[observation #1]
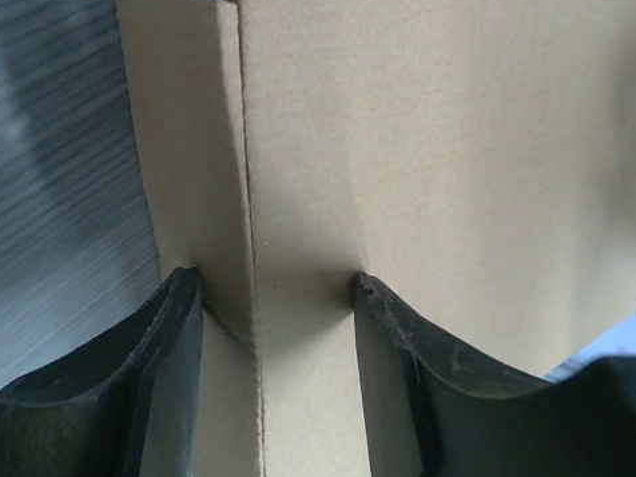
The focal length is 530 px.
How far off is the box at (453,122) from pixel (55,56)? Taking depth into account, pixel (55,56) and the box at (453,122) are 10.6 cm apart.
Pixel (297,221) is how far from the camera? Pixel (297,221) sits 12.1 cm from the camera.
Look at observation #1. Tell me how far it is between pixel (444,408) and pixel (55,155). The estimated distance from pixel (55,155) to pixel (444,408) is 11.9 cm.
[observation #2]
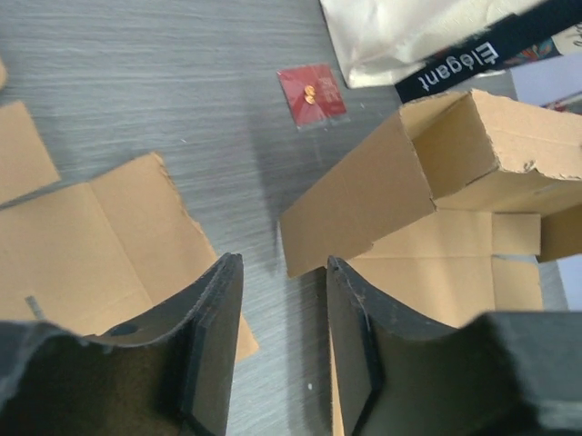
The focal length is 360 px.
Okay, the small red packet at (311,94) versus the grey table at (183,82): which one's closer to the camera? Depth-wise, of the small red packet at (311,94) and the grey table at (183,82), the nearer is the grey table.
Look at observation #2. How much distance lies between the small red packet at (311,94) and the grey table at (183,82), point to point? The distance from the small red packet at (311,94) to the grey table at (183,82) is 13.4 cm.
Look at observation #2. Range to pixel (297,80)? The z-distance from the camera to pixel (297,80) is 37.3 cm.
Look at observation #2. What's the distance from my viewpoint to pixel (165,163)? Along the camera's viewing axis, pixel (165,163) is 29.6 cm out.
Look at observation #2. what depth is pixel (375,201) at Measured from the camera, pixel (375,201) is 22.1 cm away.
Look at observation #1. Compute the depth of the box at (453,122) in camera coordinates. The estimated depth of the box at (453,122) from the camera is 14.5 cm.
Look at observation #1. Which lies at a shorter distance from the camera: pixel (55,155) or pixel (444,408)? In the comparison between pixel (55,155) and pixel (444,408), the closer to the camera is pixel (444,408).
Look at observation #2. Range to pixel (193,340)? From where the picture was taken, pixel (193,340) is about 7.0 cm away.
